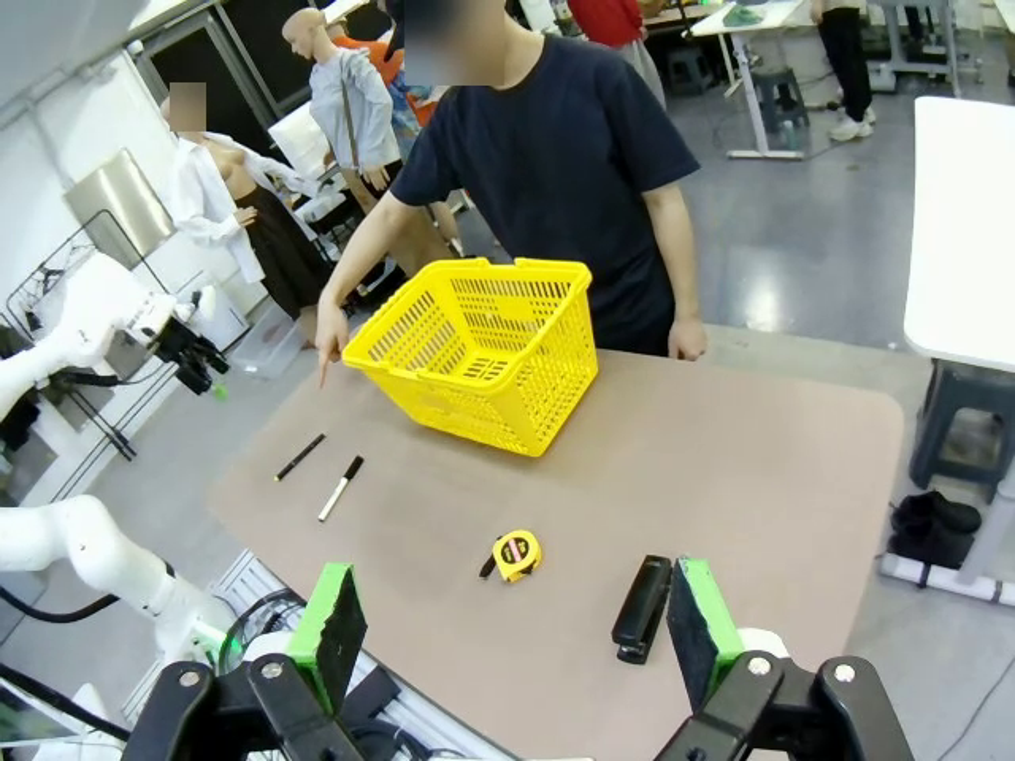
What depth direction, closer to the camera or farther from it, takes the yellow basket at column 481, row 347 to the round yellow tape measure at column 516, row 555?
closer
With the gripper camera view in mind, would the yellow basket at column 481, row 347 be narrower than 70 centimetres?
yes
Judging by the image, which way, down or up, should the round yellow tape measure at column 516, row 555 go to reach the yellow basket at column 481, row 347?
up
